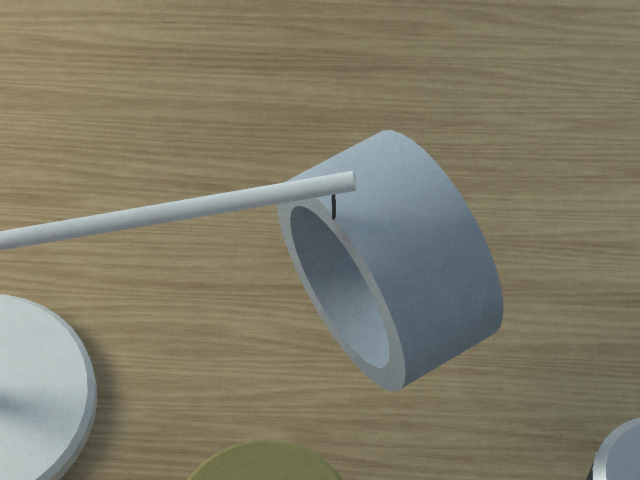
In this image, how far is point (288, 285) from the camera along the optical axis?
69.5 centimetres

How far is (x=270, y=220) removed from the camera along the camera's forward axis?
71.7cm

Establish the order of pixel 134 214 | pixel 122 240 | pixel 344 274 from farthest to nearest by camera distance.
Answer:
pixel 122 240 > pixel 344 274 > pixel 134 214

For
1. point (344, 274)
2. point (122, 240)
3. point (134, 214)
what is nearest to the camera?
point (134, 214)

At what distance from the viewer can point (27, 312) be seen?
2.205 feet

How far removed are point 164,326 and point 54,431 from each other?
80mm

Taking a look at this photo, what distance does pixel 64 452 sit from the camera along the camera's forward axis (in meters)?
0.632

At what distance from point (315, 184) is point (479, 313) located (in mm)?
90

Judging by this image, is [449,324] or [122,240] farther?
[122,240]

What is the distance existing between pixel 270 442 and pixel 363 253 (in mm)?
80

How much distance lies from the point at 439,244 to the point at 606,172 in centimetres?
23.6

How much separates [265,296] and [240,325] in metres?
0.021

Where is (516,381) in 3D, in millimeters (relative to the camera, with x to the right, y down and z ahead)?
(96, 69, 664)

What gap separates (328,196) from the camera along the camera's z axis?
0.530m

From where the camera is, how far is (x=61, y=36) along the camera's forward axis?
2.581 feet

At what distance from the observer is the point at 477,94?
760 millimetres

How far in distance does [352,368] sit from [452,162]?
136 mm

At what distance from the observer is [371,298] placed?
1.979ft

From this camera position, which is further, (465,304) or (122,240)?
(122,240)

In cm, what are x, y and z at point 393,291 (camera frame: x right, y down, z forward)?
(2.8, 2.0, 51.8)

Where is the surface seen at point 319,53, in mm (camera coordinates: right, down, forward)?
(0, -107, 778)

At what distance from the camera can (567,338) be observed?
67.7cm
